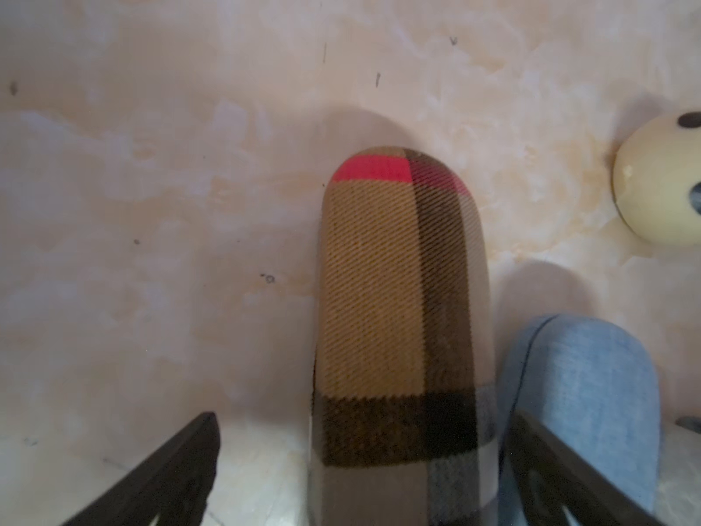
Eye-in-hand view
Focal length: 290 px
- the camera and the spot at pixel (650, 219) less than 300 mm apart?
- Yes
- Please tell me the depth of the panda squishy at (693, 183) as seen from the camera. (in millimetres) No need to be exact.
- 131 mm
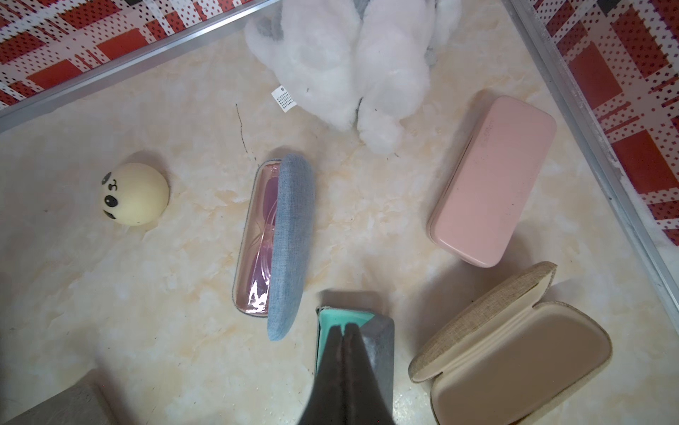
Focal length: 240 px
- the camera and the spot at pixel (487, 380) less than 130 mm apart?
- No
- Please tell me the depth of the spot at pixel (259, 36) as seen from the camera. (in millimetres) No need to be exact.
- 237 mm
